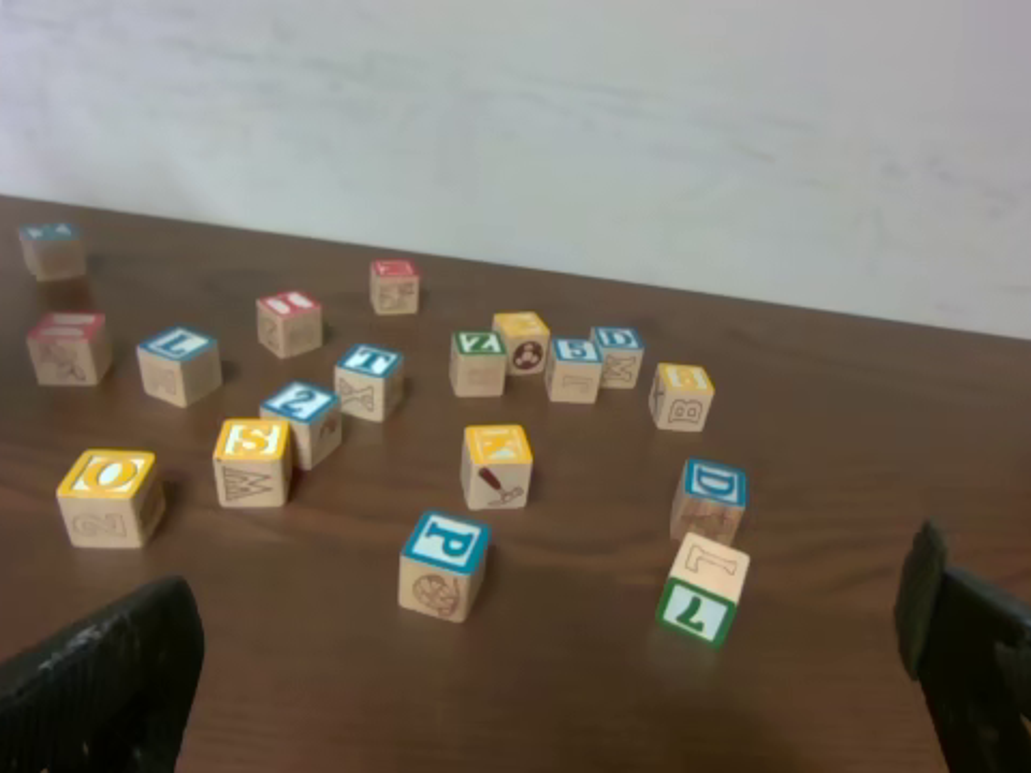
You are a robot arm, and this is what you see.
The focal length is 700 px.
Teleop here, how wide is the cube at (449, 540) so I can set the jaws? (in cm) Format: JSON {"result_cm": 3.2}
